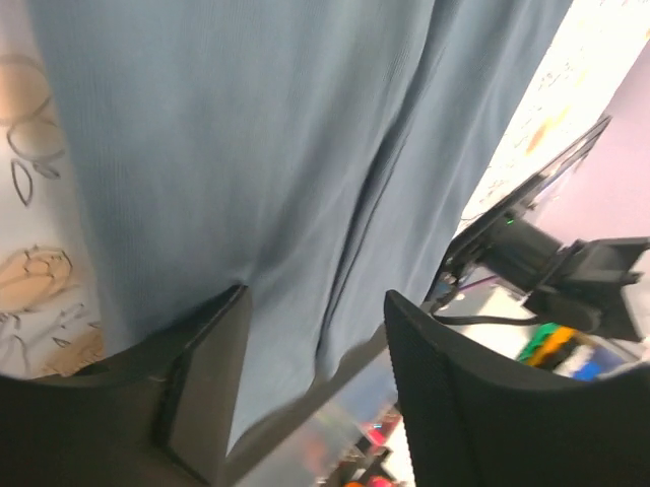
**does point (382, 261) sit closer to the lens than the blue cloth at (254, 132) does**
nope

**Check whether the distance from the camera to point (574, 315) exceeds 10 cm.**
yep

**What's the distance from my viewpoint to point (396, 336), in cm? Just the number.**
12.1

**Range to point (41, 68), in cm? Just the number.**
6.9

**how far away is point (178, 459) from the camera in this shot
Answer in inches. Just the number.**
3.1

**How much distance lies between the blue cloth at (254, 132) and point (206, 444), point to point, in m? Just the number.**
0.081

